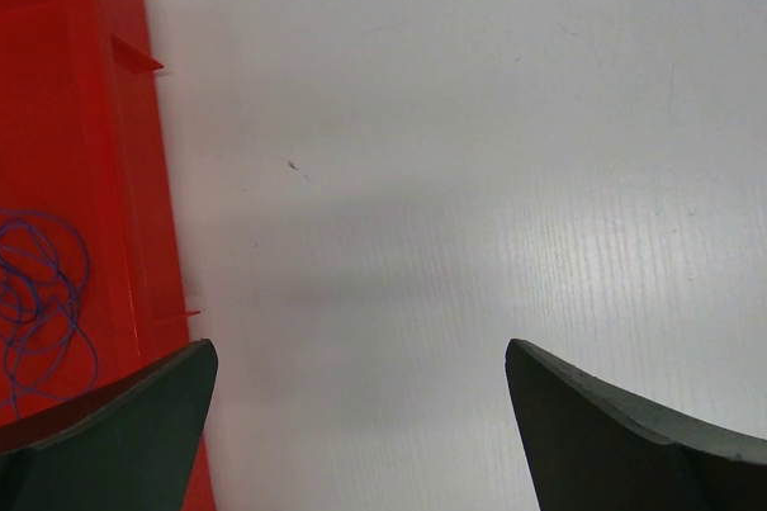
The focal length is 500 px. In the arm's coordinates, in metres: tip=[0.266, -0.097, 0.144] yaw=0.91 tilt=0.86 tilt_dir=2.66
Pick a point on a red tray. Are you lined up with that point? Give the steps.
Red tray: at (55, 90)
Going straight down, the gripper lands at: (409, 313)
Error right in the image ~ -0.222 m
Error up in the image ~ 0.138 m
Image right, in the arm's axes = (cos(yaw), sin(yaw)) = (cos(0.91), sin(0.91)) = (0.614, 0.790)
Image up, in the arm's axes = (-sin(yaw), cos(yaw)) = (-0.790, 0.614)
Move = error right * image right + error up * image up = -0.222 * (0.614, 0.790) + 0.138 * (-0.790, 0.614) = (-0.245, -0.091) m
New position = tip + move = (0.266, -0.097) + (-0.245, -0.091) = (0.021, -0.188) m
Length of the move = sqrt((-0.245)**2 + (-0.091)**2) = 0.261 m
Lined up (within 0.02 m)? 0.261 >= 0.02, so no
